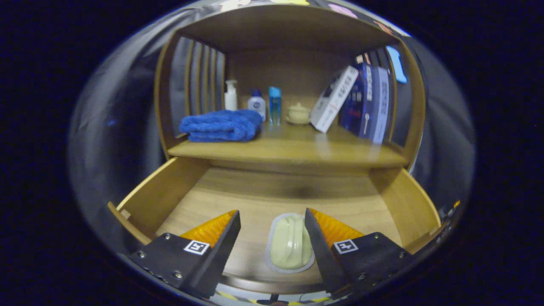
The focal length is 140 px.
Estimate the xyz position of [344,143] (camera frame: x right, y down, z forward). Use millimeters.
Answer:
(158, -40, 289)

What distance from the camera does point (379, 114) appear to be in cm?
27.3

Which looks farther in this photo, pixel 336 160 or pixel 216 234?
pixel 336 160

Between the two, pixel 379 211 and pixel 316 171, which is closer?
pixel 379 211

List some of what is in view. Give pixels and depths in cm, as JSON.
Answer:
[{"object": "folded blue towel", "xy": [221, 125], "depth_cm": 25.5}, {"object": "wooden drawer", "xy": [161, 199], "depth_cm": 18.6}, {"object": "white box", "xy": [333, 100], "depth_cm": 32.5}, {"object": "white pump bottle", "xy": [230, 95], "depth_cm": 42.2}, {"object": "blue cap", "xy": [256, 93], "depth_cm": 42.5}, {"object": "countertop shelf", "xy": [289, 151], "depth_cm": 24.3}]

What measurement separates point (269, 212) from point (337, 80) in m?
0.456

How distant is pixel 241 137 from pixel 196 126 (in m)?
0.107

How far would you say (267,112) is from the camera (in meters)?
0.496

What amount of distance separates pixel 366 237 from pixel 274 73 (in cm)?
57.6

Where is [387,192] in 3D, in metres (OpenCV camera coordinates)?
(0.267, 0.092, 0.239)

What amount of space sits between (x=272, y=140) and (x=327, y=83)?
0.389m

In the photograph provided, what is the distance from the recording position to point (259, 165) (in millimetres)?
357

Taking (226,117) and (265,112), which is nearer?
(226,117)

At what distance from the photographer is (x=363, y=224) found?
20.2cm

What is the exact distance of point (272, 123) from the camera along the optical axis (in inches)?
17.95

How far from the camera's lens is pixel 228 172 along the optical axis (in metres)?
0.356

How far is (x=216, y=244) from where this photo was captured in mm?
75

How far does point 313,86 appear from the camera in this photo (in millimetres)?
455
